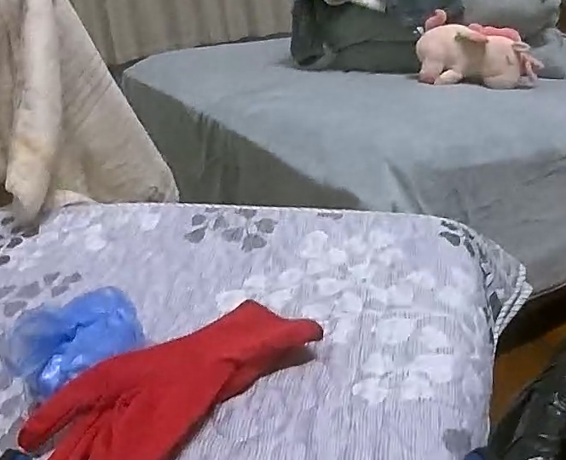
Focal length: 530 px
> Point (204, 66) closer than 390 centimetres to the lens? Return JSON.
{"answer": true}
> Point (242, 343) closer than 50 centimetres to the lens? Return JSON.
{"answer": true}
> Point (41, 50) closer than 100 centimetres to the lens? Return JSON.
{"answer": true}
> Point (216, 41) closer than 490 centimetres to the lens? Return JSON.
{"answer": true}
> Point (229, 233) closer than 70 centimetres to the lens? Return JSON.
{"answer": true}
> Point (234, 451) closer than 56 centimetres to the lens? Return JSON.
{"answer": true}
